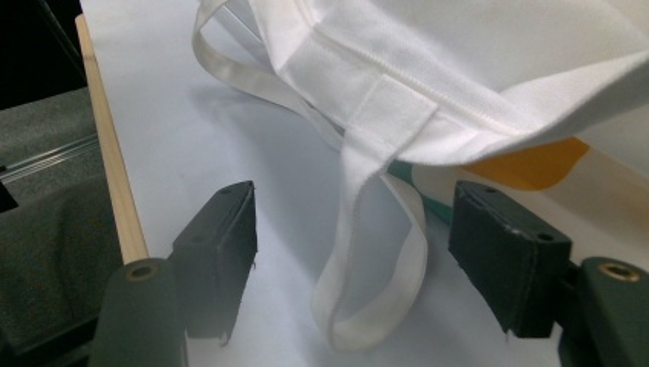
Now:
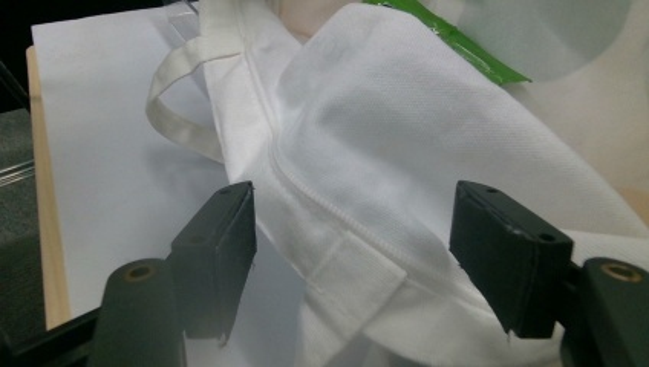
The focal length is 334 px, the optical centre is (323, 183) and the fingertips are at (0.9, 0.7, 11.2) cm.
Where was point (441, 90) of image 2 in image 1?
out of view
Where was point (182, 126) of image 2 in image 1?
[224, 63]
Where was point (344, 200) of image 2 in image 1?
[380, 48]
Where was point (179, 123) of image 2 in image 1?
[221, 61]
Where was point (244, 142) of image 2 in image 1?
[286, 41]
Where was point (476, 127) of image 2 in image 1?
out of view
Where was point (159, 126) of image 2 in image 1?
[203, 61]
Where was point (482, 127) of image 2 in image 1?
out of view
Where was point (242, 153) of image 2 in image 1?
[285, 48]
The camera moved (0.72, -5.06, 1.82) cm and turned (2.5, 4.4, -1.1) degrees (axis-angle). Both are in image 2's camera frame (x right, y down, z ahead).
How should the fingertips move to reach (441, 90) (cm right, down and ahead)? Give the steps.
Match in image 1: out of view, so can't triangulate
Depth ≈ 10.1 cm
Right of the camera = (x - centre x) * depth / focal length = (441 - 323) * 10.1 / 334 = 3.6 cm
Down from the camera = (y - centre y) * depth / focal length = (90 - 183) * 10.1 / 334 = -2.8 cm
From the fingertips = (right, down, depth) - fingertips = (3.6, -2.8, 10.1) - (0.9, 0.7, 11.2) = (2.7, -3.5, -1.1) cm
Is that point where the fingertips would close? no
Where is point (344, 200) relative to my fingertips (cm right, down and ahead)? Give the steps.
Match in image 1: (380, 48)
Lens distortion: small
Corrected for the turn = (380, 48) rotated by (-2.5, -4.4, 1.1) degrees = (356, 67)
Parallax in y = 67 - 200 = -133 px
Pixels from centre = 67 - 183 = -116 px
Depth = (focal length * move down - pixels from centre * move ahead) / parallax = (334 * (-5.06) - (-116) * 1.82) / (-133) = (-1690.04 - (-211.12)) / (-133) = -1478.92 / (-133) = 11.1 cm
Right of the camera = (x - centre x) * depth / focal length = (344 - 323) * 11.1 / 334 = 0.7 cm
Down from the camera = (y - centre y) * depth / focal length = (200 - 183) * 11.1 / 334 = 0.6 cm
From the fingertips = (right, down, depth) - fingertips = (0.7, 0.6, 11.1) - (0.9, 0.7, 11.2) = (-0.2, -0.1, -0.1) cm
Is that point where the fingertips would close? yes
